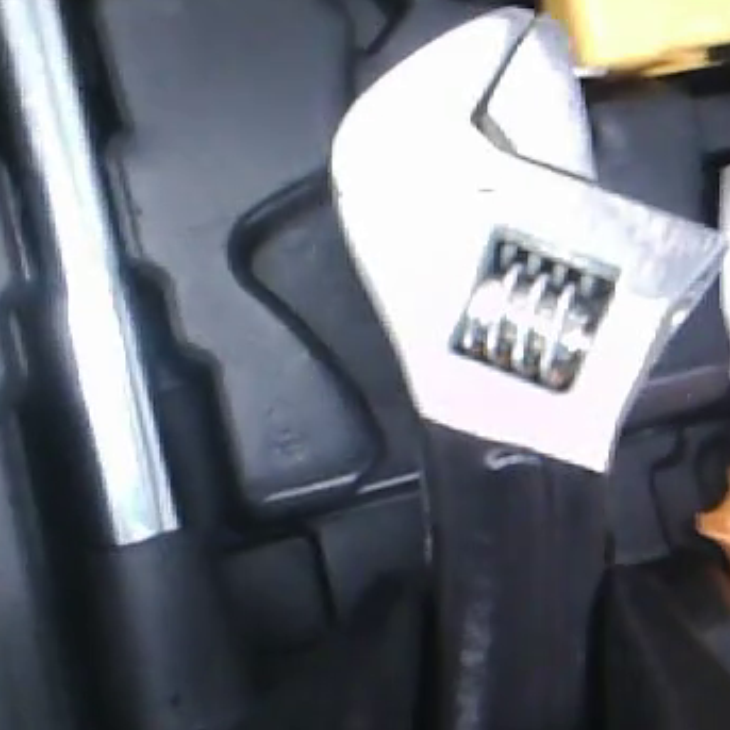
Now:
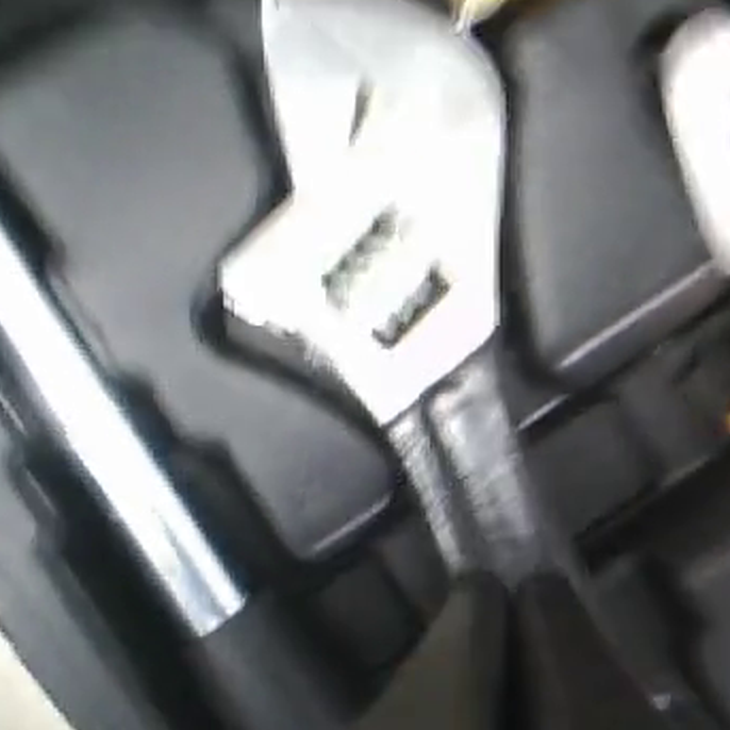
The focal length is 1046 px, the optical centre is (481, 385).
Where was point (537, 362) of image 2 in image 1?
hidden
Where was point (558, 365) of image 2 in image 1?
hidden
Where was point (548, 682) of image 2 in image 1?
on the gripper
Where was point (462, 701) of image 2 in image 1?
on the gripper
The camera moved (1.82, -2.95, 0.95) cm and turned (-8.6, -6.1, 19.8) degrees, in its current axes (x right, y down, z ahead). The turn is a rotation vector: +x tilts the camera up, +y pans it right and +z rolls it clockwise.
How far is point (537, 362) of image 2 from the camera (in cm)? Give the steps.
Match in image 1: hidden, so can't triangulate
Depth ≈ 16.1 cm
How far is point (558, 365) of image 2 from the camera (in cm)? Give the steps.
Match in image 1: hidden, so can't triangulate
Depth ≈ 16.1 cm
